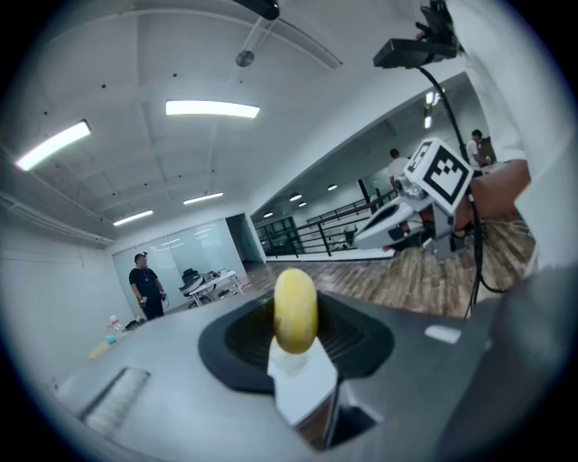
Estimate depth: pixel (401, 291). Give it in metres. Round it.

about 1.17 metres

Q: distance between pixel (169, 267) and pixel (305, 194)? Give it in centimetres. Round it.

about 640 centimetres

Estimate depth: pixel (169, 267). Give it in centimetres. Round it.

about 345 centimetres

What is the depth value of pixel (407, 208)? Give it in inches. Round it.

about 6 inches

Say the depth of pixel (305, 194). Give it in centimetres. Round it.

about 664 centimetres

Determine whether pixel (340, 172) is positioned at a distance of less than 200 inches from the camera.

no

